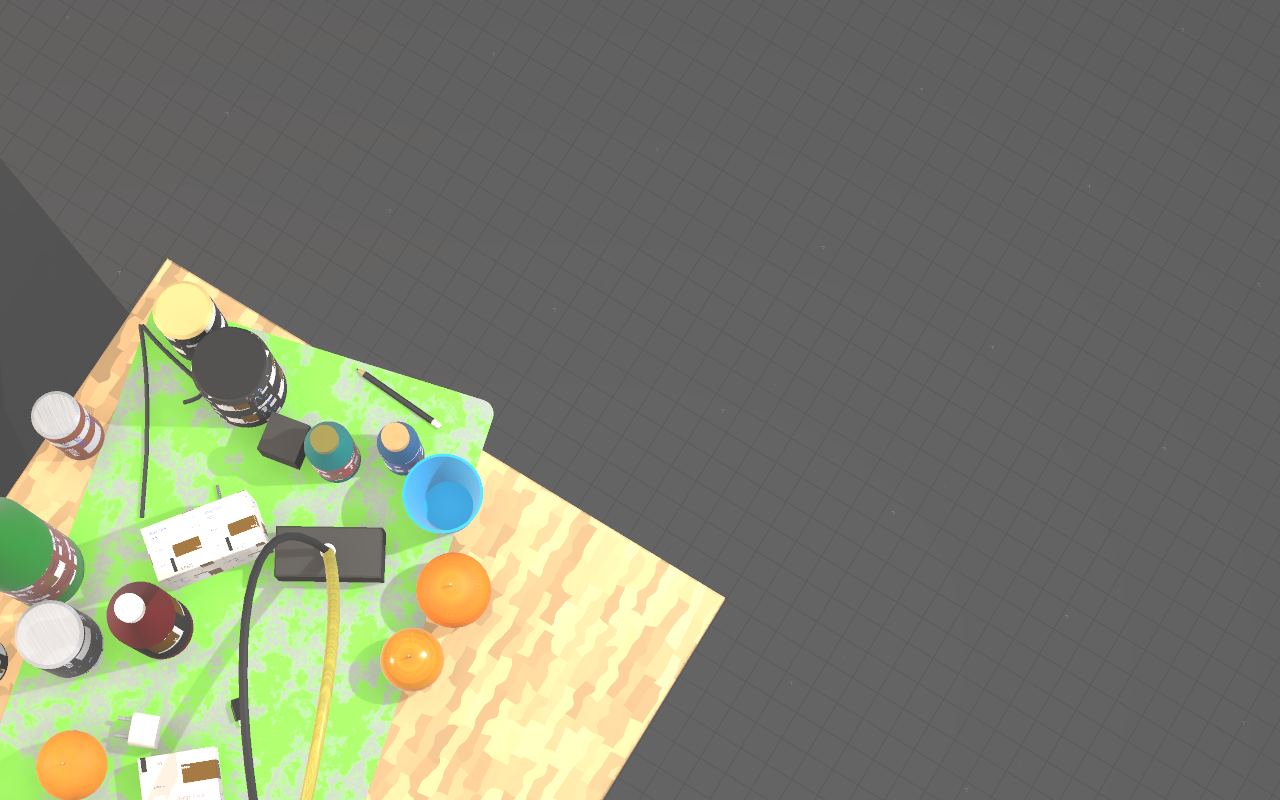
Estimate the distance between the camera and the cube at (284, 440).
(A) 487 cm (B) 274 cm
B
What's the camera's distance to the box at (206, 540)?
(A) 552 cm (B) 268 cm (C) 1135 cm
B
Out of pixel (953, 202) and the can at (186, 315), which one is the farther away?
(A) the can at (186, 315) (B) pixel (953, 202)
B
